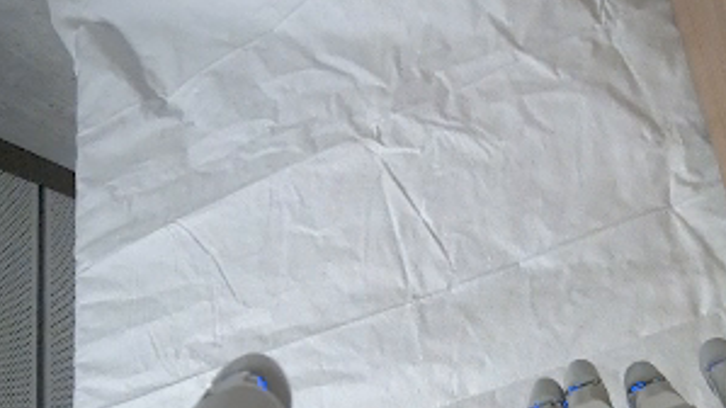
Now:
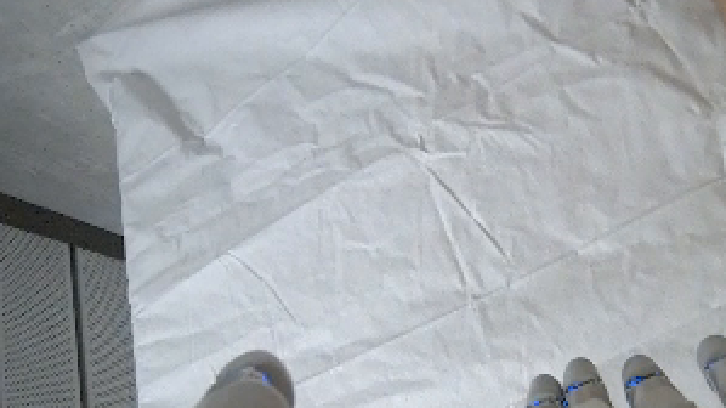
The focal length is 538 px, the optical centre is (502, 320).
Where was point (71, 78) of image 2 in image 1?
[44, 17]
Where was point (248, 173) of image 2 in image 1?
[206, 142]
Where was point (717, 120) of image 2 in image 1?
[668, 149]
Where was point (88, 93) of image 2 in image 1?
[57, 36]
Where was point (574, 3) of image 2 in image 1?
[541, 12]
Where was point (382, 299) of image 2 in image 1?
[324, 288]
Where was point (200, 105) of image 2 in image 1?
[165, 65]
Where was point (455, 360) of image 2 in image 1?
[388, 357]
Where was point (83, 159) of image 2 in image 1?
[56, 99]
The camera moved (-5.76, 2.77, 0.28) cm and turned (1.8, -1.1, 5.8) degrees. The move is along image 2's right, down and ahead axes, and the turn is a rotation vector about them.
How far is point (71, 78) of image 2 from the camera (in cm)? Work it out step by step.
Same point in image 1: (44, 17)
Lens distortion: small, but non-square pixels can throw off triangulation
Depth ≈ 109.3 cm
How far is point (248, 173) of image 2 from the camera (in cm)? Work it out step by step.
Same point in image 1: (206, 142)
Lens distortion: small, but non-square pixels can throw off triangulation
Depth ≈ 74.0 cm
